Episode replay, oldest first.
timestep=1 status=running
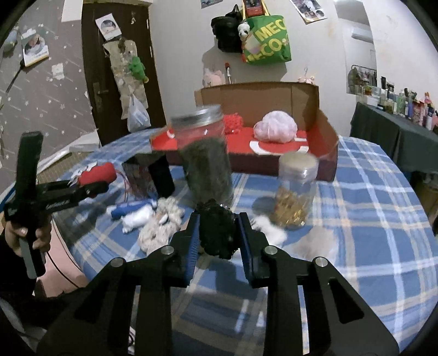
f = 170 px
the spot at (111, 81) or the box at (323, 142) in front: the box at (323, 142)
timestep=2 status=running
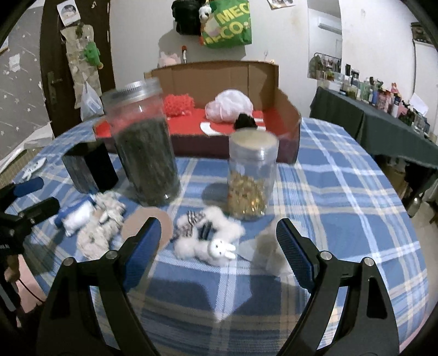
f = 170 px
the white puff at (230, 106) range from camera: 0.33m
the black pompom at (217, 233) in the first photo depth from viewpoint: 0.11m
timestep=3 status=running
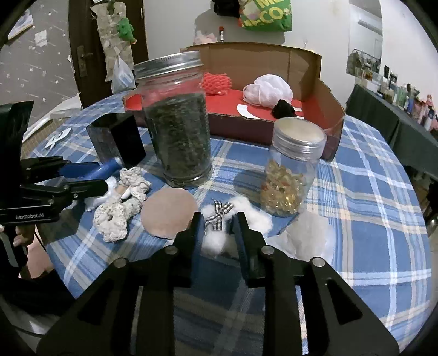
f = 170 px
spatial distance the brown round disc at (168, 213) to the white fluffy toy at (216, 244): 0.05m
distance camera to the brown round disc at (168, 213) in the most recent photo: 0.14m
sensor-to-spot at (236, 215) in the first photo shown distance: 0.12m
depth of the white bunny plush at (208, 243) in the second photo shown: 0.13m
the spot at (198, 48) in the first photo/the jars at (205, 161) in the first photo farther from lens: the spot at (198, 48) in the first photo
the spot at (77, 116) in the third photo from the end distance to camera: 0.83m
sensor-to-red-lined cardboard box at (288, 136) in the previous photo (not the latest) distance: 0.20m
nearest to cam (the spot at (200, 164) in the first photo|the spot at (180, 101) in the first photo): the spot at (200, 164) in the first photo
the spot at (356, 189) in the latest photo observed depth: 0.15m
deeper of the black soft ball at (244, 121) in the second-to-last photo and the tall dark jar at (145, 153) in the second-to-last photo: the black soft ball
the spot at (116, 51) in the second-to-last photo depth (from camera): 1.09m
